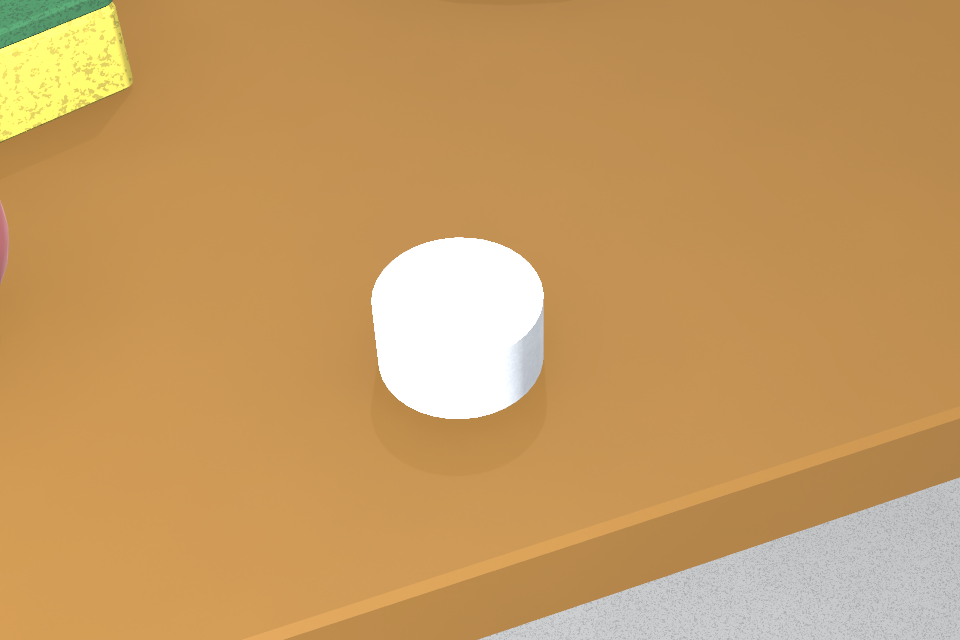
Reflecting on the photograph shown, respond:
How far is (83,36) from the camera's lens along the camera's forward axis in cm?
44.4

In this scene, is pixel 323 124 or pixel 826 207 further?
pixel 323 124

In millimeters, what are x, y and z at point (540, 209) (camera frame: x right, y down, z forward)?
(17, -30, 424)

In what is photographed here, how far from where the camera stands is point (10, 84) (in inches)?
17.28

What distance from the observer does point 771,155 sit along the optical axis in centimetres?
43.7

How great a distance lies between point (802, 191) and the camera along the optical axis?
1.397 ft

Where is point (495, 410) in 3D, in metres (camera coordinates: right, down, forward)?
(0.004, 0.022, 0.374)

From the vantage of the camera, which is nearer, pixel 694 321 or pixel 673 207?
pixel 694 321

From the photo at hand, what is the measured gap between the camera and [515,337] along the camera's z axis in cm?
36.2

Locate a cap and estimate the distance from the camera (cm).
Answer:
(459,327), 36.5 cm

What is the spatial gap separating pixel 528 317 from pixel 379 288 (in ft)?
0.123

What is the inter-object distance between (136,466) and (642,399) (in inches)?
4.84

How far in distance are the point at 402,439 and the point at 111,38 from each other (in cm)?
16.4

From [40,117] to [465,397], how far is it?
6.70 inches

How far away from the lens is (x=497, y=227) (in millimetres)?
420

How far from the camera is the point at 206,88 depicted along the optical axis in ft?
1.529

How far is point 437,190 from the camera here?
0.431 m

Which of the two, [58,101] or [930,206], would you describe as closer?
[930,206]
